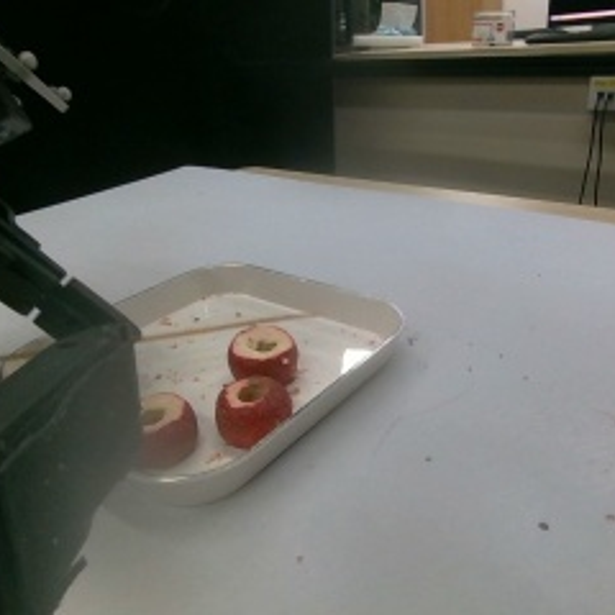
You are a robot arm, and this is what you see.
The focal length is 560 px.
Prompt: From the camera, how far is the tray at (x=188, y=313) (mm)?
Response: 322

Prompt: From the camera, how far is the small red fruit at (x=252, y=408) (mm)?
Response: 206

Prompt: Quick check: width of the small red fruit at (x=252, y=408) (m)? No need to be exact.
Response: 0.03

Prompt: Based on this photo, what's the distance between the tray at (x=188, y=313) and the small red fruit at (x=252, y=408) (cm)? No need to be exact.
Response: 13

